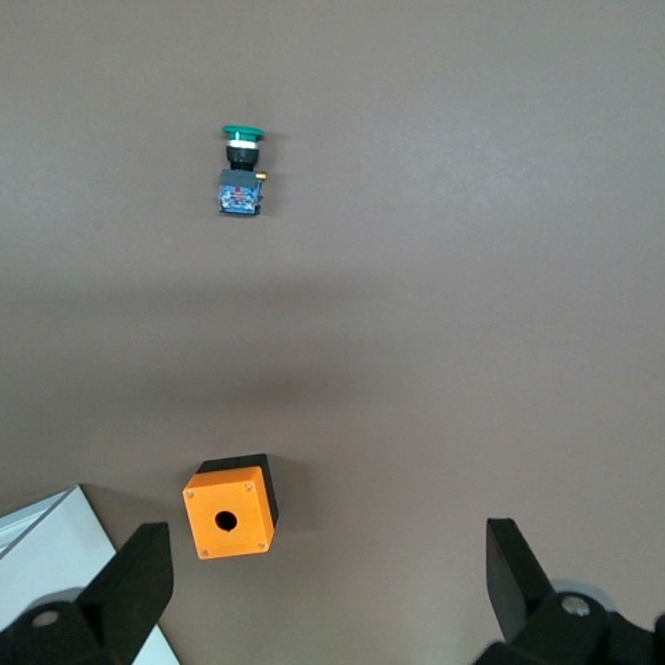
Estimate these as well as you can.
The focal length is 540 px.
Q1. To pick up the orange box, how wide is it across?
[A] 86 mm
[B] 153 mm
A1. [A]

Q2. What's the depth of the green cap in this frame?
[A] 480 mm
[B] 748 mm
[C] 1165 mm
[D] 308 mm
A2. [A]

Q3. please estimate depth for the orange box
[A] 902 mm
[B] 516 mm
A3. [B]

